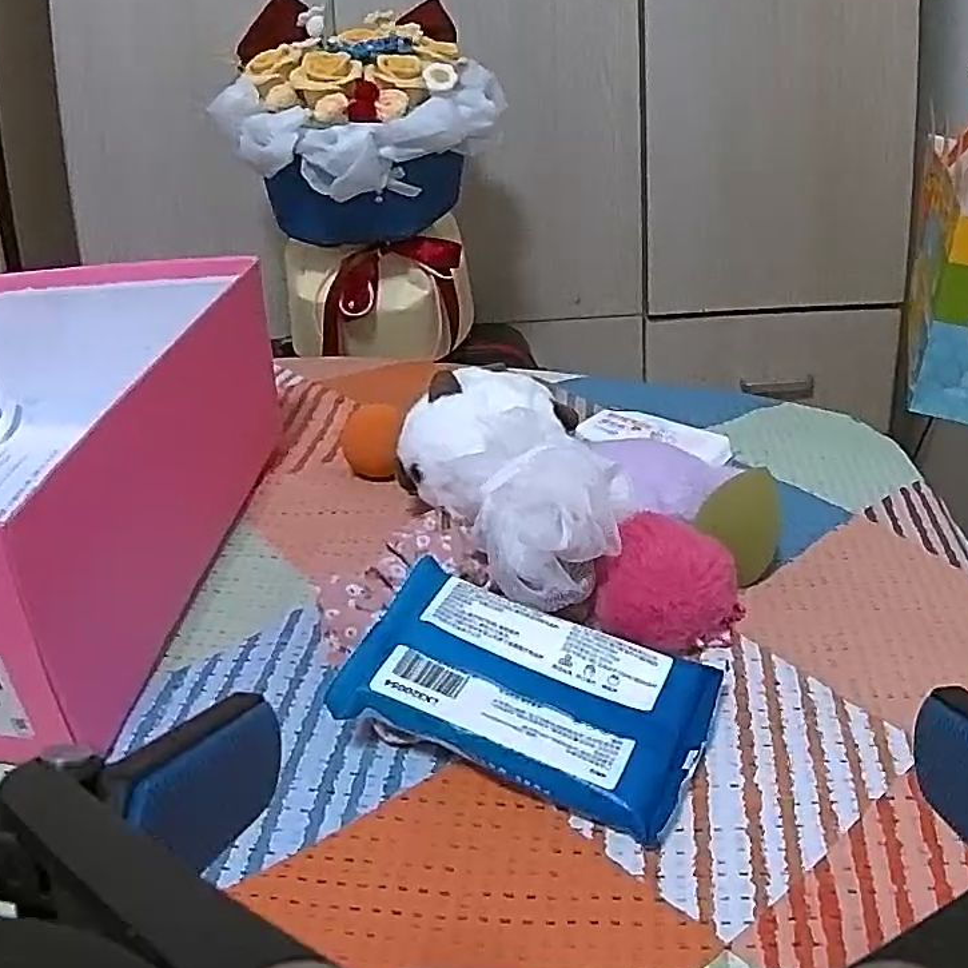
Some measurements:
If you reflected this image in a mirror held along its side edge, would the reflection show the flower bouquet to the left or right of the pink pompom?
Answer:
right
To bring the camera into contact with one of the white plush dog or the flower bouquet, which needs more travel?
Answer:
the flower bouquet
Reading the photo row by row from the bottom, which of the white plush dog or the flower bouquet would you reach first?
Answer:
the white plush dog
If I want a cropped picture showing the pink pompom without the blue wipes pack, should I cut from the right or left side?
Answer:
left
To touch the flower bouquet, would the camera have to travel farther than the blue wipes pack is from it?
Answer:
yes
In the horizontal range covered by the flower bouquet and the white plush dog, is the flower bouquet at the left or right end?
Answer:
left
